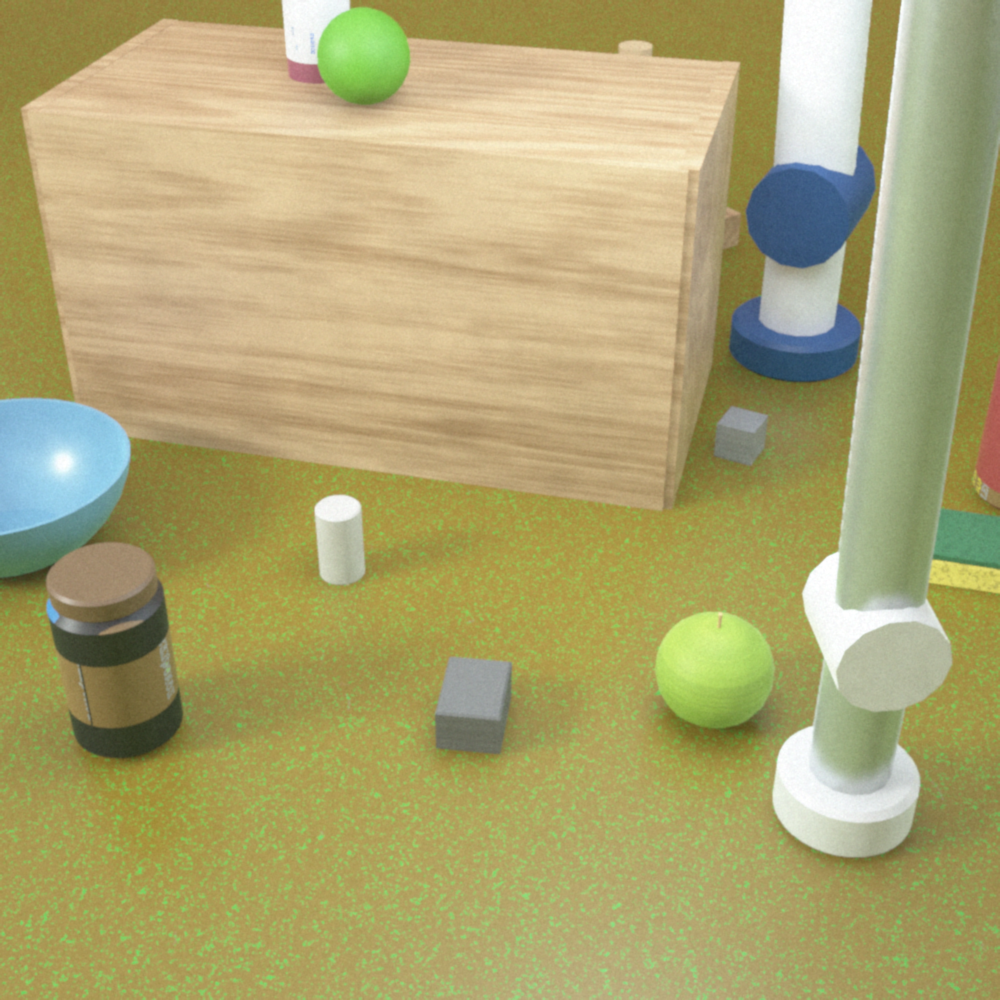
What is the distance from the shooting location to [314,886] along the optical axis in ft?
2.597

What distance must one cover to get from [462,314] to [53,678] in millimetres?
376

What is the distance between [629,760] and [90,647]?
12.65 inches

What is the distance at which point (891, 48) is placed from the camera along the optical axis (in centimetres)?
207.3

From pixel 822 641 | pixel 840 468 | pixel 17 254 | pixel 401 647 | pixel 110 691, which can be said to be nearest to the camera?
pixel 822 641

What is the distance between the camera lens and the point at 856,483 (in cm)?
70.4

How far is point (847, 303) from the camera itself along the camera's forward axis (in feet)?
4.557

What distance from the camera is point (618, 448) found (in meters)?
1.074

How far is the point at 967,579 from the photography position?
1008 mm

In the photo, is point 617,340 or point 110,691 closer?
point 110,691

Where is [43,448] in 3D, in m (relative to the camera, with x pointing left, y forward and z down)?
(0.347, 1.104, -0.039)

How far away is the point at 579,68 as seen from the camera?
3.701 feet

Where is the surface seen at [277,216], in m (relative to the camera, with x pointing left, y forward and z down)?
(0.159, 1.039, -0.203)

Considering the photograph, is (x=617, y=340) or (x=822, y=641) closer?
(x=822, y=641)

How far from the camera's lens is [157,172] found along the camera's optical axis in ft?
3.425

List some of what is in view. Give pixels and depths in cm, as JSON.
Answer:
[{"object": "block", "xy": [473, 705], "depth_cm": 86.9}, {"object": "cylinder", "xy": [340, 539], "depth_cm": 99.4}]

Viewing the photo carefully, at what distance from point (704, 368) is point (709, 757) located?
432 mm

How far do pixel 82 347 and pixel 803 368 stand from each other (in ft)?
1.962
